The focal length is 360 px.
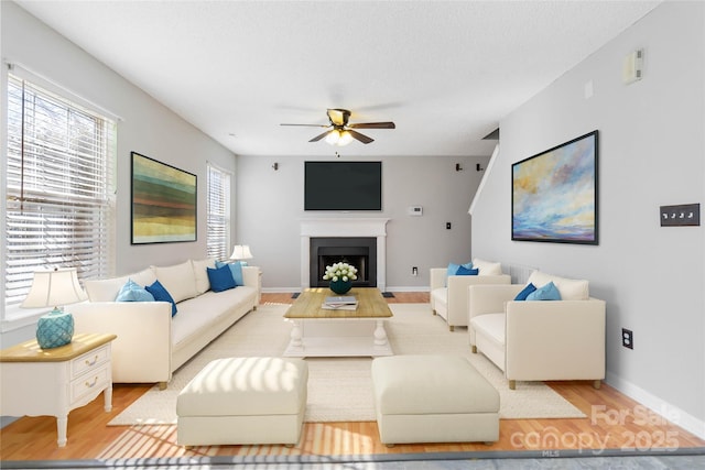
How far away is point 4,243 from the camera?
2.34 metres

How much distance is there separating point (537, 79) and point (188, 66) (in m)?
3.38

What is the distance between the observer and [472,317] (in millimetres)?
3654

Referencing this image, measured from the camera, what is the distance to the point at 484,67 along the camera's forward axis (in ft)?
11.1

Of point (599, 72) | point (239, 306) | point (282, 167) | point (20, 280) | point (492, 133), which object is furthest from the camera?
point (282, 167)

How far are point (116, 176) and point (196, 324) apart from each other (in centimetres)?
162

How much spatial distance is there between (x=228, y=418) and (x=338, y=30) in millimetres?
2734

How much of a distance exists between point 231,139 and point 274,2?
12.6ft

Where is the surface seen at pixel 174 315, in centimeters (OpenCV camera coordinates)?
(-170, 77, 346)

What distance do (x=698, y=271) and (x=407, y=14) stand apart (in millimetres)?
2494

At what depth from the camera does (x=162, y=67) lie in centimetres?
336

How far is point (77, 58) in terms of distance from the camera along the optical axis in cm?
298

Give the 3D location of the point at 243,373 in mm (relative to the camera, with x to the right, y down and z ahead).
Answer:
(-637, 815, 2127)

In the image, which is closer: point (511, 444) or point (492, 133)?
point (511, 444)

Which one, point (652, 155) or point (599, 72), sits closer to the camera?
point (652, 155)

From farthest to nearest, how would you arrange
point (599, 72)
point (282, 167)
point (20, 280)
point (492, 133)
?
point (282, 167) > point (492, 133) > point (599, 72) > point (20, 280)

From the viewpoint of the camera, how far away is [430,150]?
268 inches

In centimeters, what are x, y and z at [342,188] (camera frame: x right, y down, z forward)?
(-21, -92, 720)

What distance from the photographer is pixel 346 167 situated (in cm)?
719

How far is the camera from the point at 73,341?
7.57ft

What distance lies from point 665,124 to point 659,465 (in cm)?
207

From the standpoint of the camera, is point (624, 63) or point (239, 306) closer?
point (624, 63)

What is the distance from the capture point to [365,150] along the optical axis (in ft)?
22.0
